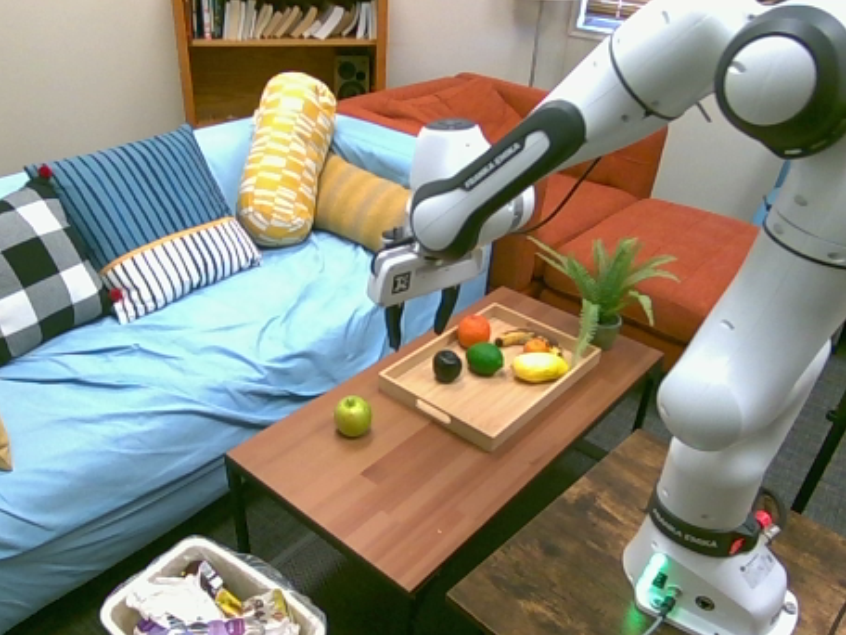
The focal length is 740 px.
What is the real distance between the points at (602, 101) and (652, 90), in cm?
4.9
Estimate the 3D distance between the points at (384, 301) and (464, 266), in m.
0.149
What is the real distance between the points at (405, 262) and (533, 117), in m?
0.311
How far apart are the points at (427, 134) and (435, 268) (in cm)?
20.1
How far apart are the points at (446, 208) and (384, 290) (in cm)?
20.4
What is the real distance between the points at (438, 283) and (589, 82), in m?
0.406
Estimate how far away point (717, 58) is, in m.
0.682
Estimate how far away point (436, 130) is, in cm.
94.7
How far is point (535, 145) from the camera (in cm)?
78.4
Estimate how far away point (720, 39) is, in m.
0.669
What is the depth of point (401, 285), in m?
1.060
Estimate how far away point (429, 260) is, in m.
1.059
